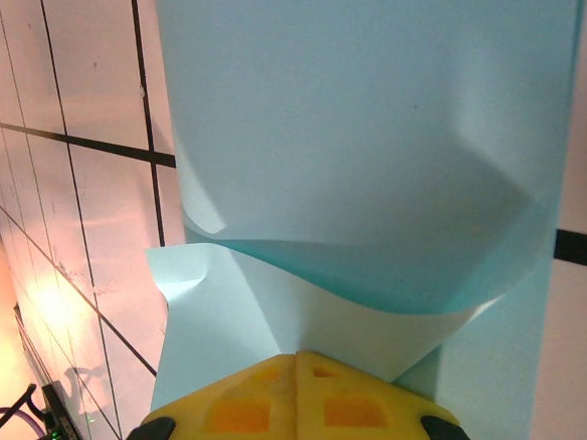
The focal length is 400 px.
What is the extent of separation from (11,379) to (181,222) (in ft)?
2.409

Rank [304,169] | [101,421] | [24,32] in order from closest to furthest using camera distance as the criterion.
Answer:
[304,169]
[24,32]
[101,421]

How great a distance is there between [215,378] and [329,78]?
0.292 ft

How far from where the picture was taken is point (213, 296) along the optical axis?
111 mm

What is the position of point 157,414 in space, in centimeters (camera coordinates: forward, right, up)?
(6.5, -2.3, -3.3)

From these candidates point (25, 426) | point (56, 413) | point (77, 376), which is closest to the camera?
point (77, 376)

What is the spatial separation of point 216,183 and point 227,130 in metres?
0.015

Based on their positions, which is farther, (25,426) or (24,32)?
(25,426)

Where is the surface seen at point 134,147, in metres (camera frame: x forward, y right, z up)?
(0.141, -0.057, 0.026)

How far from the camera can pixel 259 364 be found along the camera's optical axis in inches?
3.28

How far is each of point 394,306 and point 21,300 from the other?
0.608 meters

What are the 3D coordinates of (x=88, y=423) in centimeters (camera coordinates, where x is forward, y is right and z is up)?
(34.2, -18.2, -18.1)

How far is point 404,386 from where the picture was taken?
0.073 m

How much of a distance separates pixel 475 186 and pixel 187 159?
82 mm

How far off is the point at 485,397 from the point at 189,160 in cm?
9.1

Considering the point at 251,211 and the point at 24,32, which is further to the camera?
the point at 24,32

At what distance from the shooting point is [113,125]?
0.151 m

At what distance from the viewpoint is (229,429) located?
0.070 meters

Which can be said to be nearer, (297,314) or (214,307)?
(297,314)

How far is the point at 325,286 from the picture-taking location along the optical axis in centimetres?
8.3

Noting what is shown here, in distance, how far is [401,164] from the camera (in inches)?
2.52

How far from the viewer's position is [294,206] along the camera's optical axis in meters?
0.083

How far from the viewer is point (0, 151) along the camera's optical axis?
1.218 feet
